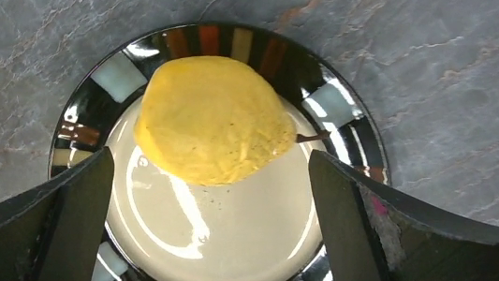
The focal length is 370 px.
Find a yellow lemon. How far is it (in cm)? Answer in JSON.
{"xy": [212, 122], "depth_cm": 16.8}
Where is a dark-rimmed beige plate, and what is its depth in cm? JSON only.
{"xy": [119, 74], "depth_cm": 23.4}
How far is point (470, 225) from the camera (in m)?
0.075
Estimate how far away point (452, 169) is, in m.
0.236
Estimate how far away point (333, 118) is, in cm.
22.2
